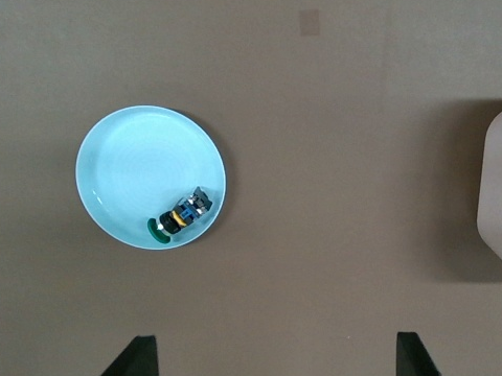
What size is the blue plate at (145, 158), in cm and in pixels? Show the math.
True span ≈ 18.5 cm
Opposite edges: (97, 124), (204, 231)
Span in pixels = √((204 - 97)² + (231 - 124)²) = 151 px
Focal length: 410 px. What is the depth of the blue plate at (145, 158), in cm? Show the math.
Depth = focal length × true span / span in pixels = 410 × 18.5 / 151 = 50.2 cm
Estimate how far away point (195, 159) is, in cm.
51.9
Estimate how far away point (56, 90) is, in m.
0.494
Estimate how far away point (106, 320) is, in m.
0.574
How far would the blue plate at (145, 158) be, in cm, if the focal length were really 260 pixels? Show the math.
Depth = focal length × true span / span in pixels = 260 × 18.5 / 151 = 31.9 cm
